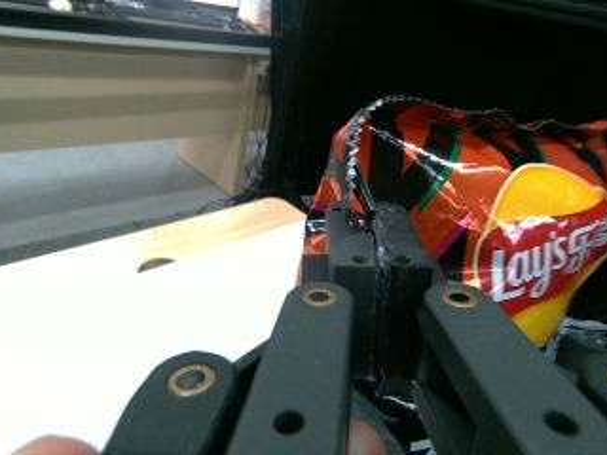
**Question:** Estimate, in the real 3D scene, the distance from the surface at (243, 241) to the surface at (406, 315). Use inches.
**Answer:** 17.4 in

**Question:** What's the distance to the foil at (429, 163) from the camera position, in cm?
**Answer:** 14.3 cm

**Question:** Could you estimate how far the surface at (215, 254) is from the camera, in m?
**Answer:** 0.482 m

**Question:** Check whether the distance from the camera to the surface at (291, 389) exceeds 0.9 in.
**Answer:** yes

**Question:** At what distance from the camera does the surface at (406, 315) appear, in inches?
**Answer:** 3.3 in

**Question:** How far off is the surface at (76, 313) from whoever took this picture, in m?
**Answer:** 0.374 m

